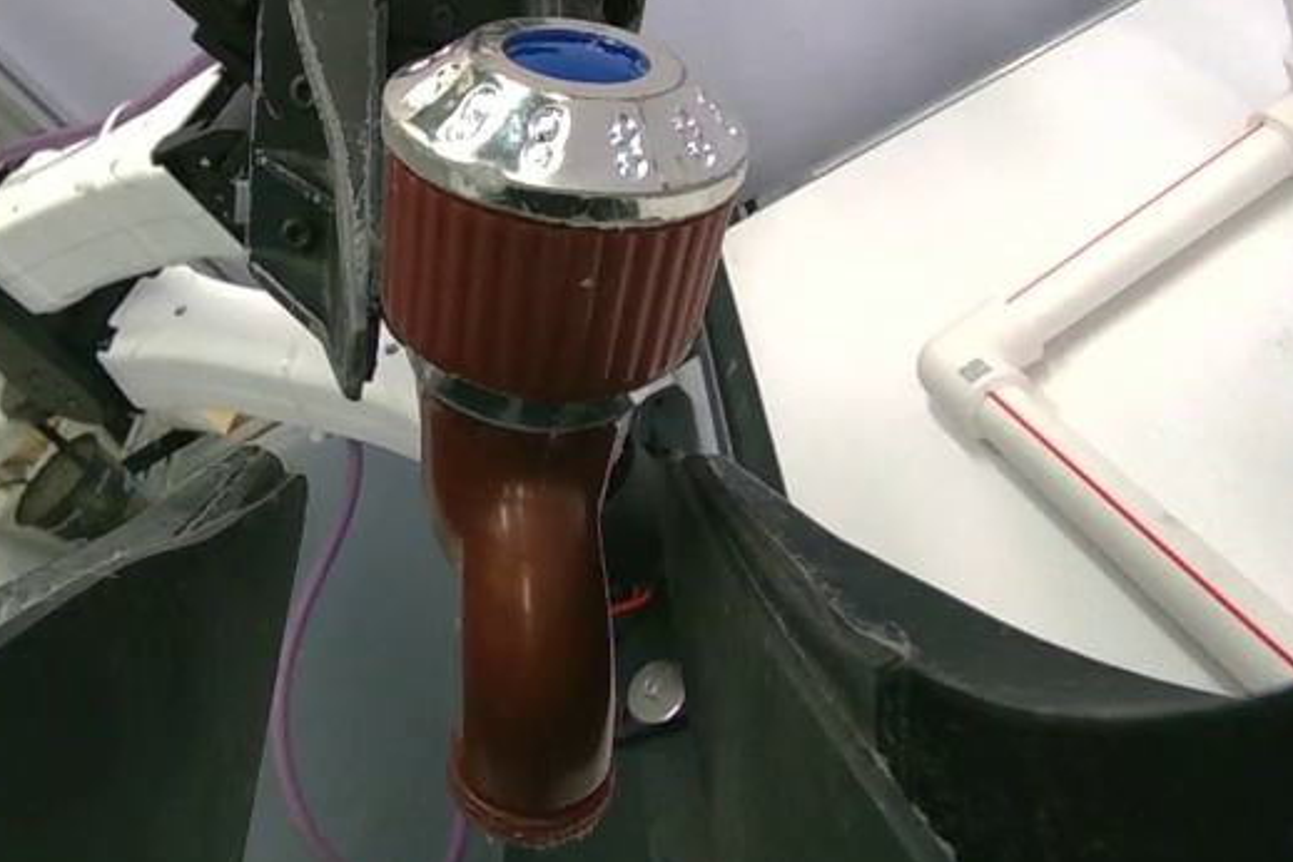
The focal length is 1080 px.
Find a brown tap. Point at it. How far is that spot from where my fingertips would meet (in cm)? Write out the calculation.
Where the fingertips would meet: pixel (479, 466), depth ≈ 14.9 cm
Brown tap: pixel (569, 165), depth ≈ 10.3 cm
Forward = object depth - fingertip depth = 10.3 - 14.9 = -4.6 cm
Right of the fingertips ≈ 0.9 cm
Down from the fingertips ≈ -3.4 cm
Straight-line distance = √(forward² + right² + down²) = √((-4.6)² + 0.9² + (-3.4)²) = 5.8 cm
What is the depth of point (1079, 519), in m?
0.40
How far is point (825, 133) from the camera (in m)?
0.71
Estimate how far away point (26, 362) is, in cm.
53.2
